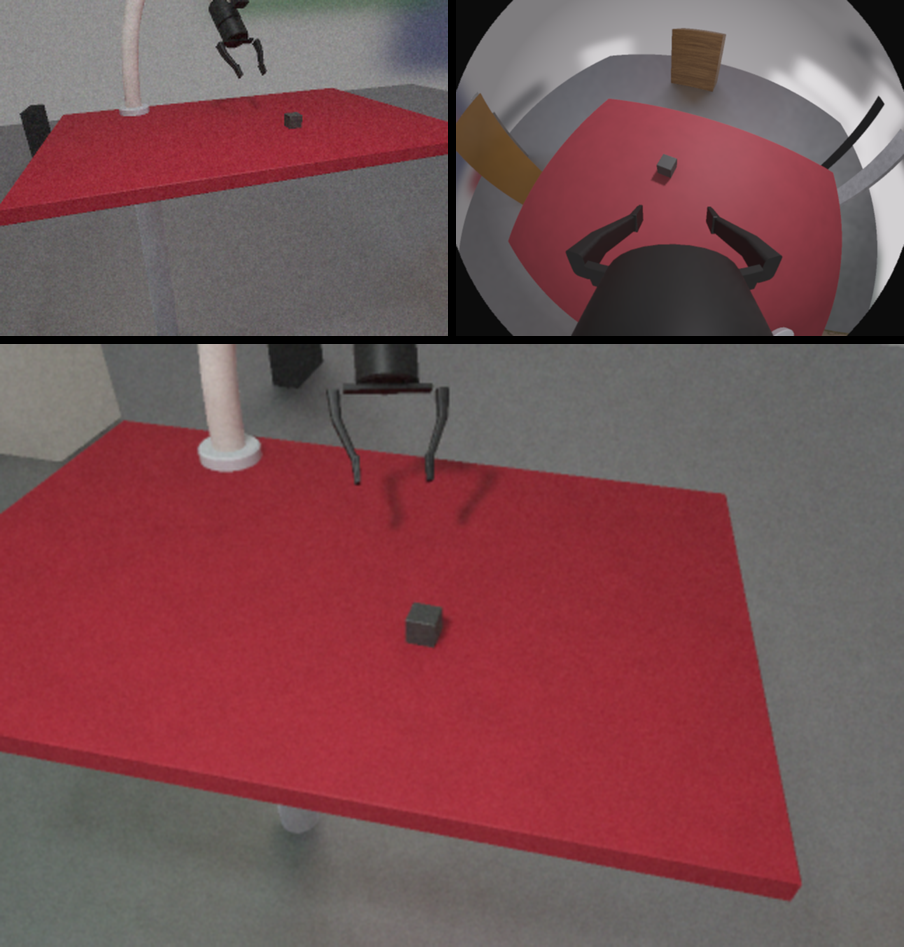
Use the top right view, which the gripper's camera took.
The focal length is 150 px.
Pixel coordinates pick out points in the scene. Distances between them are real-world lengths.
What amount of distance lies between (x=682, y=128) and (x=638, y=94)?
2227 mm

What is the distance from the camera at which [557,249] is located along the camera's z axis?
0.207 metres

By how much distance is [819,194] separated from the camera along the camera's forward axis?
0.306 meters

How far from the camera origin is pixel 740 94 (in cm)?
240.0

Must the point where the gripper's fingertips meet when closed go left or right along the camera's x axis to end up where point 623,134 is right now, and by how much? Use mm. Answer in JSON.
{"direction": "left", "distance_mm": 153}

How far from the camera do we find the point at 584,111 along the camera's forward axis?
1977 mm

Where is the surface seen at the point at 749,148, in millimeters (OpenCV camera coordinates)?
(196, -54, 381)

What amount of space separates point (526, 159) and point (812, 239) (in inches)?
89.49

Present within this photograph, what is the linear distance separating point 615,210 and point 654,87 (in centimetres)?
259.8

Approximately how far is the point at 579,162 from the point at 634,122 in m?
0.202

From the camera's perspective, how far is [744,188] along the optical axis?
31.3 cm

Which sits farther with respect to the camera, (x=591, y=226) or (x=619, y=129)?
(x=619, y=129)

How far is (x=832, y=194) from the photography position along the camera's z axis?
305 millimetres

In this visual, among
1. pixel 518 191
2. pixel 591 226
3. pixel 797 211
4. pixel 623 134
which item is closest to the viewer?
pixel 591 226

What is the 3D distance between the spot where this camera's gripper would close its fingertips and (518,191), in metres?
2.080

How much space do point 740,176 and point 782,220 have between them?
0.153 m

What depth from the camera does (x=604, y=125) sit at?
1.343 feet

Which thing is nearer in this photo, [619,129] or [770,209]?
[770,209]

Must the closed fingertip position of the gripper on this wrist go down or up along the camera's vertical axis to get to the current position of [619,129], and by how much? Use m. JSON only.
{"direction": "up", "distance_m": 0.165}

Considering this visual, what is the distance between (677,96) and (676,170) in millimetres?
2197

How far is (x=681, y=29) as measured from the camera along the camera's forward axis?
1.562 metres

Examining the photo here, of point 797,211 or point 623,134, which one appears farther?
point 623,134

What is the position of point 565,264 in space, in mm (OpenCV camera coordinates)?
(-240, 201, 194)

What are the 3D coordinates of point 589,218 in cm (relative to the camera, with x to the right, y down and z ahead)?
(-18.9, 10.7, 25.7)

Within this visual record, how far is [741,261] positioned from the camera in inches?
8.95

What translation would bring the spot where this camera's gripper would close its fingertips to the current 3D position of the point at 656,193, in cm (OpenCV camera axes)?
(-4.3, 0.0, 13.7)

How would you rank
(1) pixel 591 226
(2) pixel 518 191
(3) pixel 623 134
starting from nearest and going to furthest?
(1) pixel 591 226 < (3) pixel 623 134 < (2) pixel 518 191
